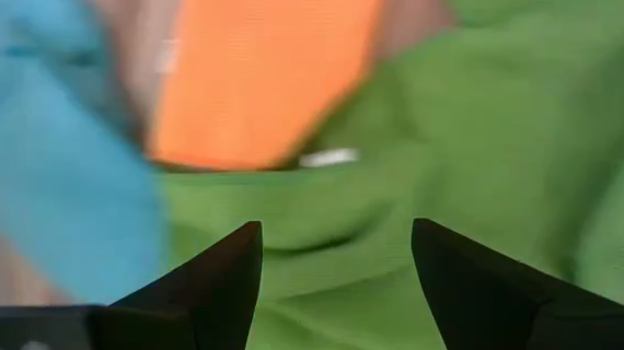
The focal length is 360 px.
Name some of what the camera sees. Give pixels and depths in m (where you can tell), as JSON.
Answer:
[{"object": "light blue towel", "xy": [47, 182], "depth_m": 0.193}, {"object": "orange towel", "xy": [266, 62]}]

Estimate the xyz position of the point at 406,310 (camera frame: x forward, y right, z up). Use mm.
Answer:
(168, 45, -64)

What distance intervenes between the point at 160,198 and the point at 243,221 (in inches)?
1.85

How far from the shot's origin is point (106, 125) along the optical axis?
0.614 feet

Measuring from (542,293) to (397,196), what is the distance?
109 mm

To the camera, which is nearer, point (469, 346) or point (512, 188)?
point (469, 346)

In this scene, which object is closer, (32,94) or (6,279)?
(32,94)

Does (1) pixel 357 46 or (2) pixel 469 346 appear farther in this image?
(1) pixel 357 46

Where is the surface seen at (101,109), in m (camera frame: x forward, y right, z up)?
(0.191, -0.116, 0.036)

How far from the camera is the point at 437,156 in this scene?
0.556 ft

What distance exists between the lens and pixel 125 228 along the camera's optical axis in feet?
0.619

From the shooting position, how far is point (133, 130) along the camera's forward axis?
0.214m

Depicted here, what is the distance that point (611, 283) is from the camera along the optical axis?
0.145 metres

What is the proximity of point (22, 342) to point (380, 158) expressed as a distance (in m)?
0.154

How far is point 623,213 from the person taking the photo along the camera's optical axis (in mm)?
146

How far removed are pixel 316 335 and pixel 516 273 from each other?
129mm

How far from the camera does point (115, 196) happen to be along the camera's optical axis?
18.7cm

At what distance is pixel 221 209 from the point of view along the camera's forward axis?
7.01 inches
